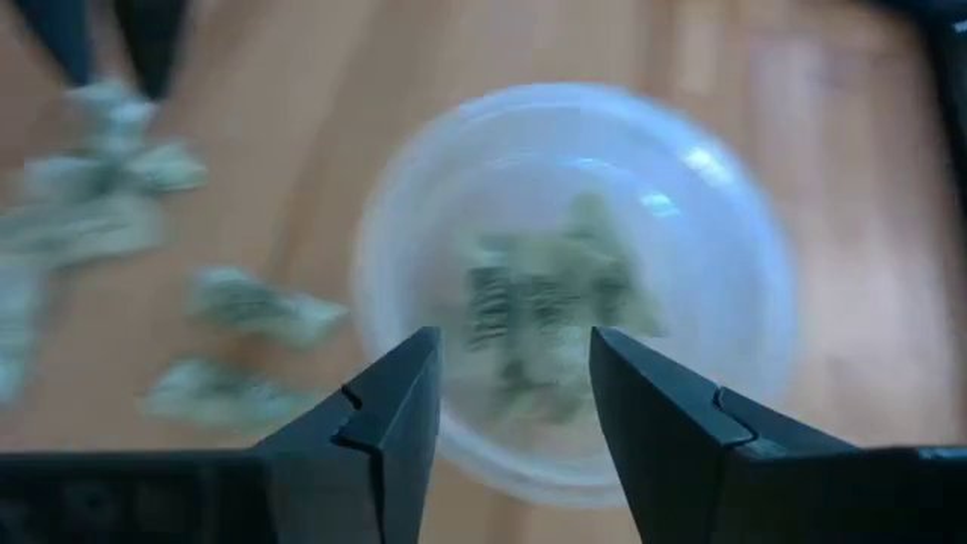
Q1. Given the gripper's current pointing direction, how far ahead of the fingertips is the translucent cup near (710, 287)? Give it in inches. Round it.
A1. Around 2 in forward.

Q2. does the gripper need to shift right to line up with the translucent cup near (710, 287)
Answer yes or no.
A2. yes

